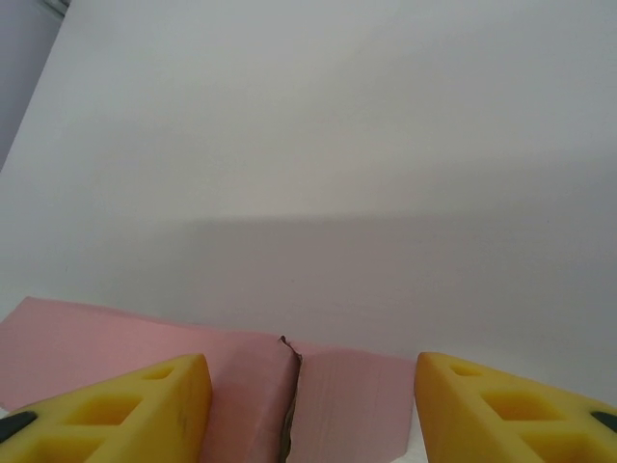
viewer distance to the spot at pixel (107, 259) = 324 millimeters
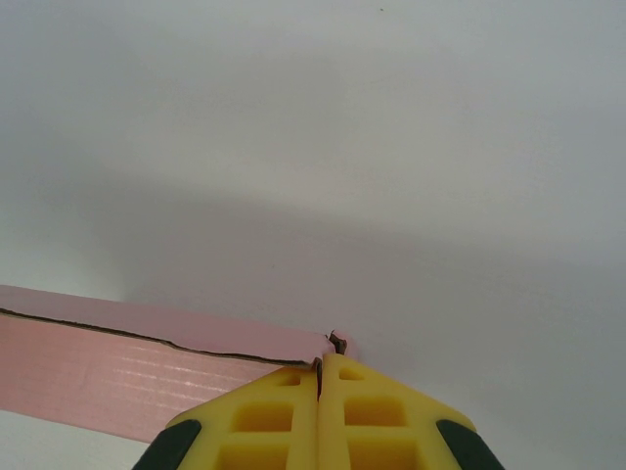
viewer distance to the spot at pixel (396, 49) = 288 millimeters
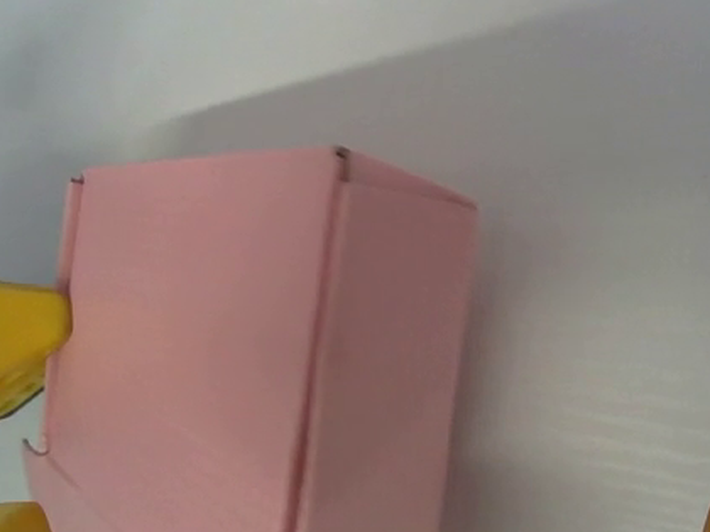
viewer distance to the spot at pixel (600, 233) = 154 millimeters
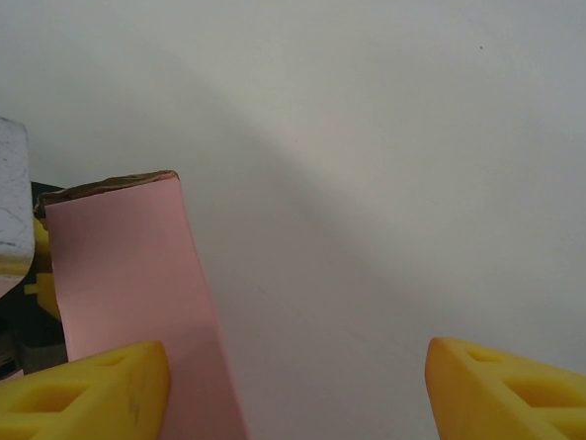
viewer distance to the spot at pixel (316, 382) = 188 millimeters
